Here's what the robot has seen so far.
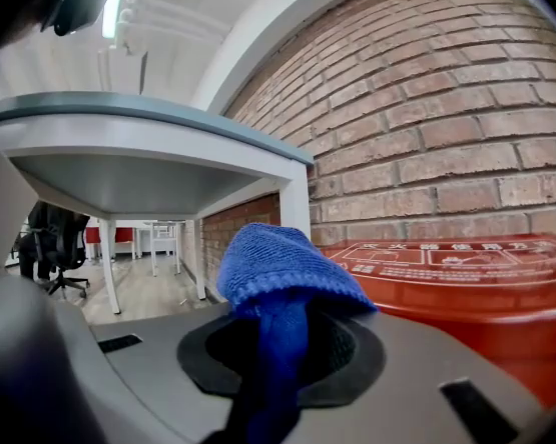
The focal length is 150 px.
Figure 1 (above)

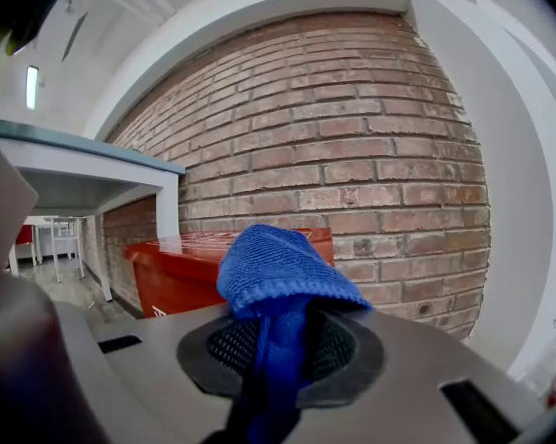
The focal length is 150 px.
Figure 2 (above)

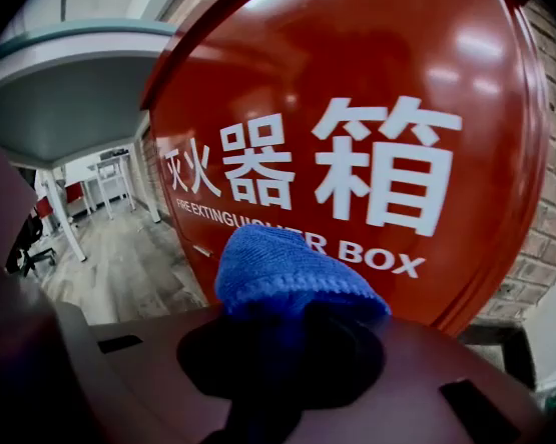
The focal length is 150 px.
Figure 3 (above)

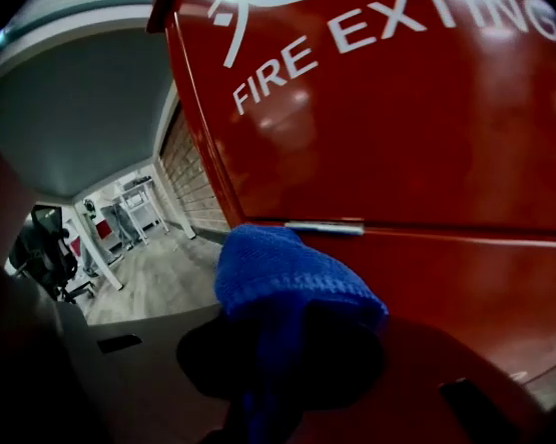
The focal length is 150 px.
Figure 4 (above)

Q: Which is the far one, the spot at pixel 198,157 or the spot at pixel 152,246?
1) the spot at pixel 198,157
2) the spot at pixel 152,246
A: 2
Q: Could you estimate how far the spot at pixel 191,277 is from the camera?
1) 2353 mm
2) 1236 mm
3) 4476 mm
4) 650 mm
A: 4
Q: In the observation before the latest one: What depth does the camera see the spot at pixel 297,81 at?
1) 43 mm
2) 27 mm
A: 1
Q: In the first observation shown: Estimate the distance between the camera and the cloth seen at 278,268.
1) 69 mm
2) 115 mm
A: 1
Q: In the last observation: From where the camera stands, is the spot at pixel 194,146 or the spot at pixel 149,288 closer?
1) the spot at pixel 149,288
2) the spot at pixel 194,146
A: 2
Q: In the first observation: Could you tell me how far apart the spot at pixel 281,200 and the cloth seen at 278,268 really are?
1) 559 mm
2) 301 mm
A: 2
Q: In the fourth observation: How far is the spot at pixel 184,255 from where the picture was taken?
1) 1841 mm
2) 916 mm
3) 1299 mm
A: 2
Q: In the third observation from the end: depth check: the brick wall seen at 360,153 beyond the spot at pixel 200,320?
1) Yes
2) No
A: 1
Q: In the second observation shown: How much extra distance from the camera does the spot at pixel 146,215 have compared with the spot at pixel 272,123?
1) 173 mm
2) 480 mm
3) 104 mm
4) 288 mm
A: 1
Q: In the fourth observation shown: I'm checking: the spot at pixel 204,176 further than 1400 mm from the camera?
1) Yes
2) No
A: 2
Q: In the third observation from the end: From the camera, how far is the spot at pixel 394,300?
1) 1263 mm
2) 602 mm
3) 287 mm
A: 3
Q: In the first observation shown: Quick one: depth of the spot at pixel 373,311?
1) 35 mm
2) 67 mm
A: 2
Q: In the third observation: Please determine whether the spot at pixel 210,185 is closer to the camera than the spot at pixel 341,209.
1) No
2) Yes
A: 1
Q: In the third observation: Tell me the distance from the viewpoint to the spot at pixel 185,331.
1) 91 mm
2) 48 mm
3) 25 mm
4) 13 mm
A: 2
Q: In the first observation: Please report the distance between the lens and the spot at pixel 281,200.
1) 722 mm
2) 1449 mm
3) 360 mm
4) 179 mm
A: 3
